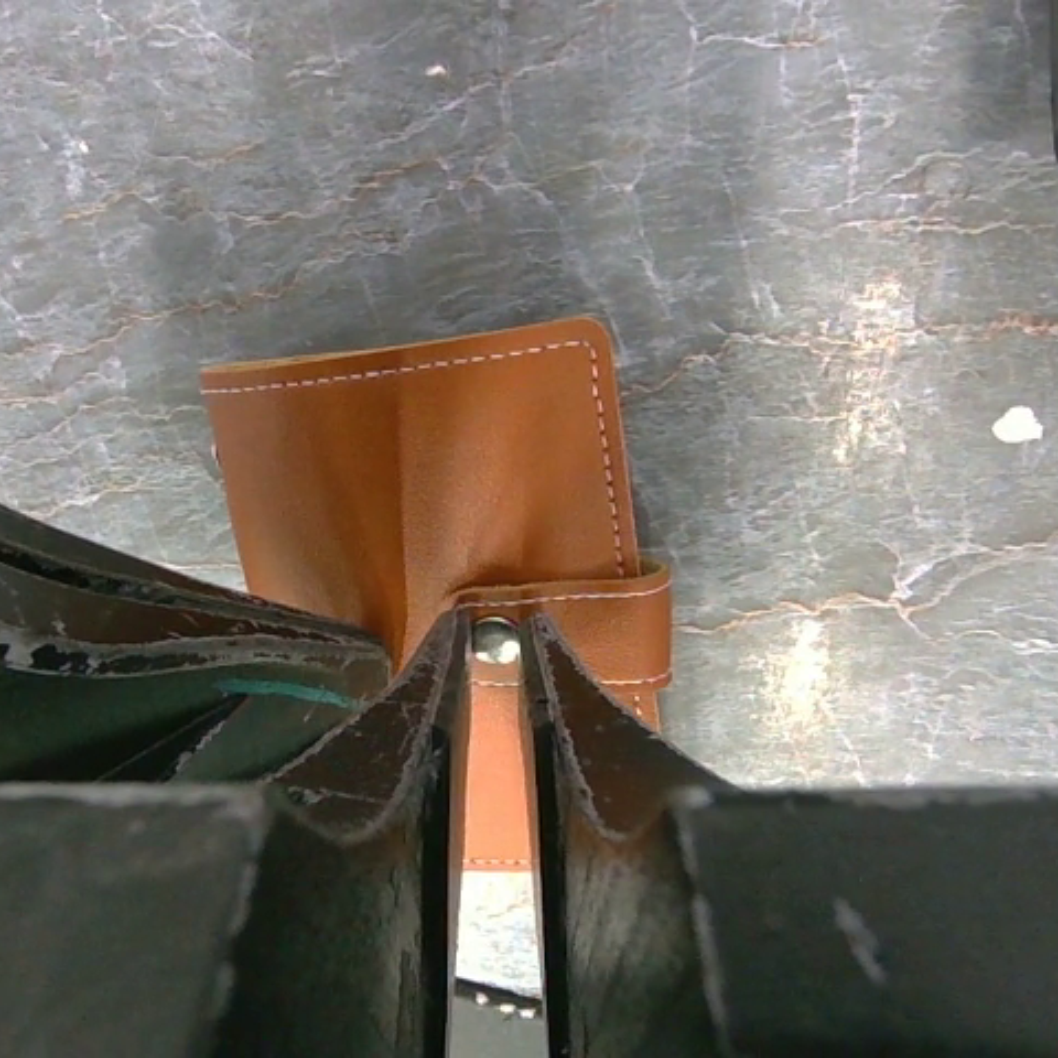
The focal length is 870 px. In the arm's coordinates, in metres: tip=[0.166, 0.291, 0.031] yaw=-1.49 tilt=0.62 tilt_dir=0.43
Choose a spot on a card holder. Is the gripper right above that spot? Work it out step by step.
Card holder: at (411, 466)
Spot straight below the gripper: (499, 623)
Offset right in the picture ≈ -0.016 m
Offset up in the picture ≈ 0.027 m
Picture right, in the arm's axes = (cos(yaw), sin(yaw)) = (cos(-1.49), sin(-1.49)) = (0.081, -0.997)
Picture up, in the arm's axes = (-sin(yaw), cos(yaw)) = (0.997, 0.081)
Move = offset right × picture right + offset up × picture up = -0.016 × (0.081, -0.997) + 0.027 × (0.997, 0.081) = (0.026, 0.018) m
Goal = tip + move = (0.166, 0.291) + (0.026, 0.018) = (0.192, 0.309) m
Length of the move = √(0.026² + 0.018²) = 0.032 m
Lined up (within 0.02 m)? 0.032 ≥ 0.02, so no
